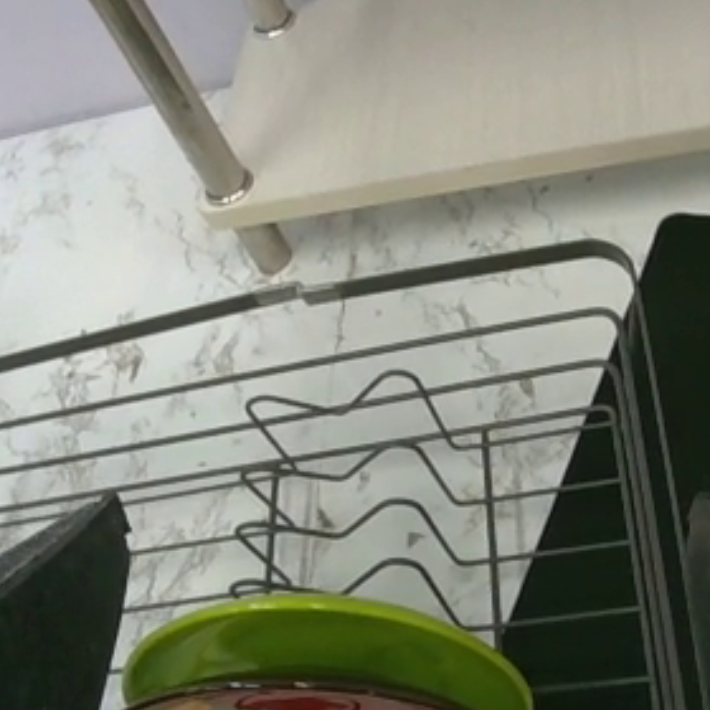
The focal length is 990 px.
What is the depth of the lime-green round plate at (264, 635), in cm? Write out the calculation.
Physical span ≈ 12.7 cm
Edges: (141, 641), (517, 673)
Span in pixels = sqrt((517 - 141)^2 + (673 - 641)^2) = 377 px
Depth = focal length * physical span / span in pixels = 990 * 12.7 / 377 = 33.4 cm
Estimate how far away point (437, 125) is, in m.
0.560
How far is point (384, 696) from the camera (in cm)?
30.3
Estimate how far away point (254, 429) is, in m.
0.557
